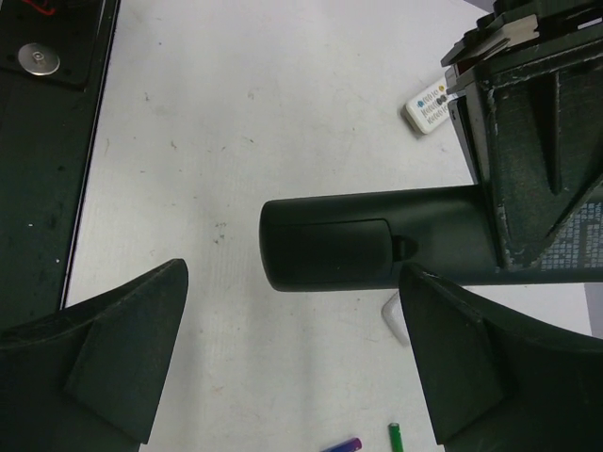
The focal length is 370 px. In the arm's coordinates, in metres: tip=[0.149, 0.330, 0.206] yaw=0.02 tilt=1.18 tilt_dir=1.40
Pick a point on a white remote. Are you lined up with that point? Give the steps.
White remote: at (426, 110)
Going straight down, the gripper lands at: (268, 279)
Offset right in the image ≈ 0.267 m
Offset up in the image ≈ 0.248 m
Image right, in the arm's axes = (cos(yaw), sin(yaw)) = (cos(0.02), sin(0.02)) = (1.000, 0.020)
Image up, in the arm's axes = (-sin(yaw), cos(yaw)) = (-0.020, 1.000)
Move = offset right * image right + offset up * image up = 0.267 * (1.000, 0.020) + 0.248 * (-0.020, 1.000) = (0.262, 0.253) m
New position = tip + move = (0.149, 0.330) + (0.262, 0.253) = (0.411, 0.583) m
Distance to move = sqrt(0.262^2 + 0.253^2) = 0.364 m
Lined up (within 0.02 m)? 0.364 >= 0.02, so no
